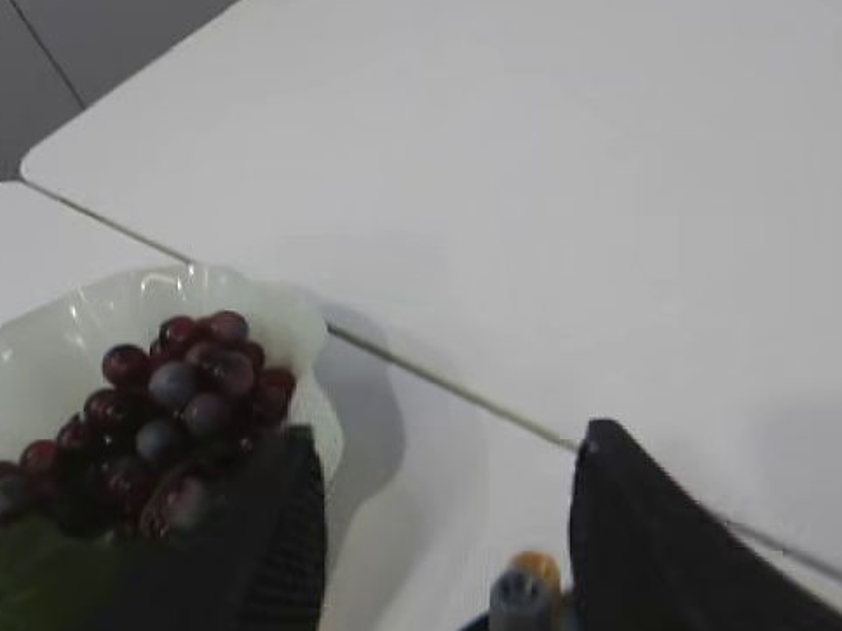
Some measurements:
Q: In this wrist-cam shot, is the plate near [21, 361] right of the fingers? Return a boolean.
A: false
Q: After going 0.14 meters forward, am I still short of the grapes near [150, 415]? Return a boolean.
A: true
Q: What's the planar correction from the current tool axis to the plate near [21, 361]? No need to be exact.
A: left: 0.20 meters and down: 0.14 meters
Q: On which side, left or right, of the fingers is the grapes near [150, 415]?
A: left
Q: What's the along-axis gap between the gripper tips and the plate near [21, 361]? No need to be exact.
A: 0.27 meters
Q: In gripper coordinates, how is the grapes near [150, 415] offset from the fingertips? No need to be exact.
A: left: 0.12 meters, down: 0.13 meters and forward: 0.20 meters
